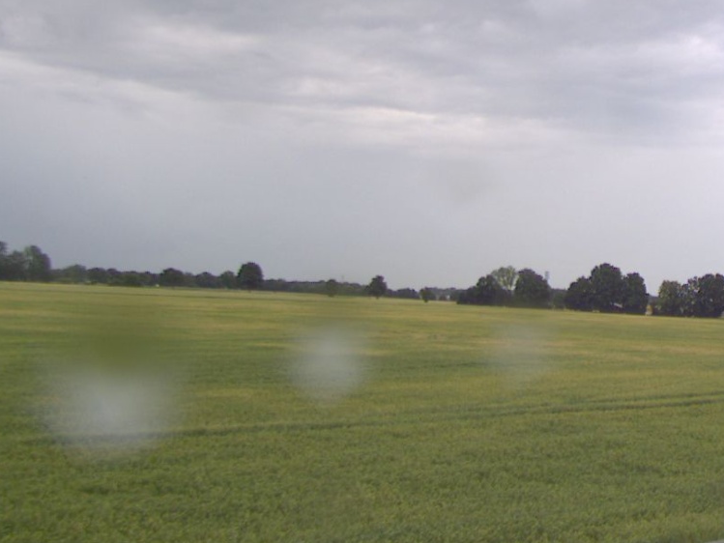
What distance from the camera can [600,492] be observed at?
46.6 ft

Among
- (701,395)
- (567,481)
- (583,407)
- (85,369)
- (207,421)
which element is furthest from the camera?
(85,369)

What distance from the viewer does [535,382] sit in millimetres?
35479

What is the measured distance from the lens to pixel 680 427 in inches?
884

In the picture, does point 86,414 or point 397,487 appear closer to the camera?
point 397,487

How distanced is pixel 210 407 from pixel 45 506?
1188cm

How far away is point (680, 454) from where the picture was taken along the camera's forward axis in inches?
718

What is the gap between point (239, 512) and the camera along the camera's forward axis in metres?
12.9

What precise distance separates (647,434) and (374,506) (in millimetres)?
10034

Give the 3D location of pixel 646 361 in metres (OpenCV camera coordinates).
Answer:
(15.13, 4.60, 49.66)

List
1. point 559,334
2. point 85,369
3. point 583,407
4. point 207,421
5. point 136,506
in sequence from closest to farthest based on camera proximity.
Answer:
1. point 136,506
2. point 207,421
3. point 583,407
4. point 85,369
5. point 559,334

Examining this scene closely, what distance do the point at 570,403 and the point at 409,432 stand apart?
25.3 ft

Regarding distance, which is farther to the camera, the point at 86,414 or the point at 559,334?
the point at 559,334

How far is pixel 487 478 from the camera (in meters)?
15.6

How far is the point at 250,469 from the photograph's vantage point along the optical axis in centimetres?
1604

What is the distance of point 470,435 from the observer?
67.8 feet

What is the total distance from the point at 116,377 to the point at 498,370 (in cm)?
1567

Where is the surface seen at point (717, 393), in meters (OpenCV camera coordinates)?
(12.39, 4.09, 31.98)

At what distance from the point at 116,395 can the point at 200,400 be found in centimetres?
219

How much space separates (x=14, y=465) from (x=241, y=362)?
2420 cm

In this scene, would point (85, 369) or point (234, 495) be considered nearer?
point (234, 495)

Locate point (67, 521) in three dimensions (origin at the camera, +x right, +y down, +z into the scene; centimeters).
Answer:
(-343, 289, 1230)

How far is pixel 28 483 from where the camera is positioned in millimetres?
14962
